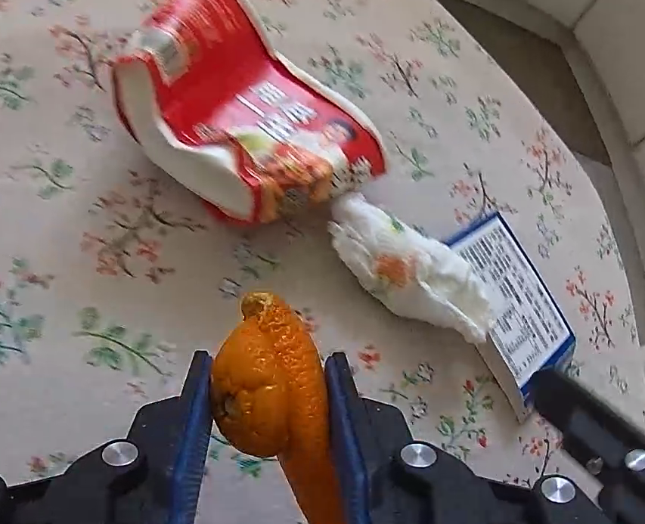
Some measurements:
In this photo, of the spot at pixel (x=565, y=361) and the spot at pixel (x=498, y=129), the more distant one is the spot at pixel (x=498, y=129).
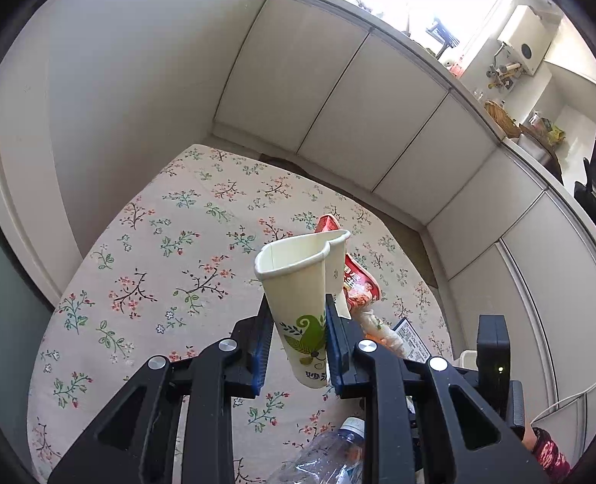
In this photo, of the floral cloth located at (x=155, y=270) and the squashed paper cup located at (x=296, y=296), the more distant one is the floral cloth.
